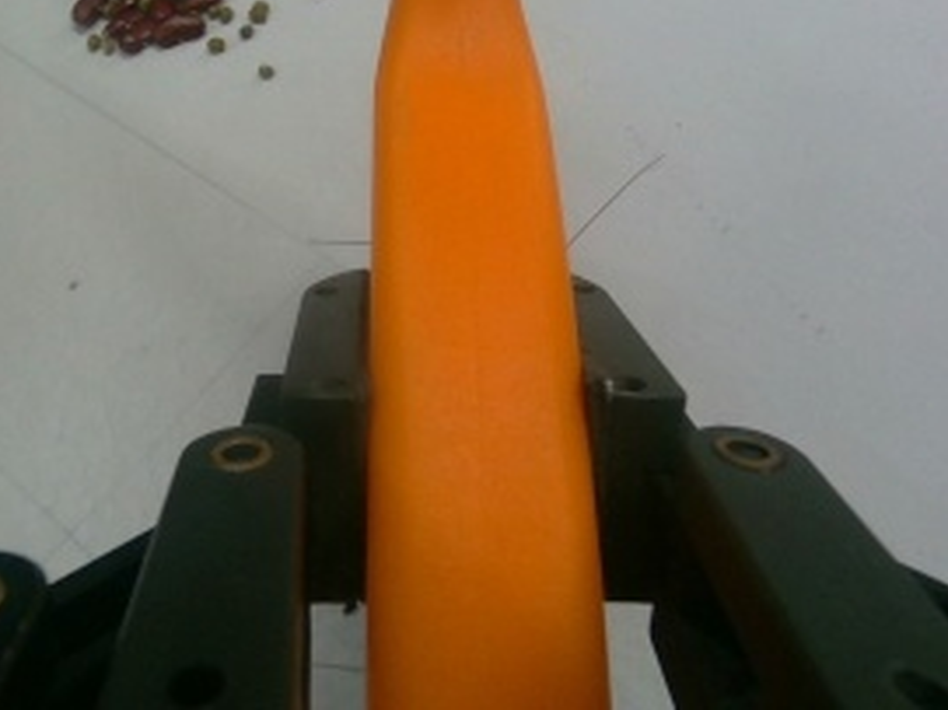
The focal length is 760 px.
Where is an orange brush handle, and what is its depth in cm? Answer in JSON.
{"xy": [480, 571], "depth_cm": 7.1}
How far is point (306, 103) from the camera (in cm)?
23.5
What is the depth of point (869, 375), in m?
0.182
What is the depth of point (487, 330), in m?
0.084
